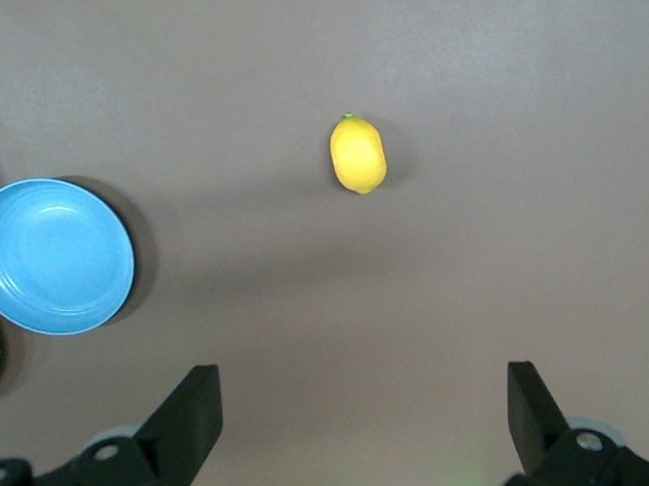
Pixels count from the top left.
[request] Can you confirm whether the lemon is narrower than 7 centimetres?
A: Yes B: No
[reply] A
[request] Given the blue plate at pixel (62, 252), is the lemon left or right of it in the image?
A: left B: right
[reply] B
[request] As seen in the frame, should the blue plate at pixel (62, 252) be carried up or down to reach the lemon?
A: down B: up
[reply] B
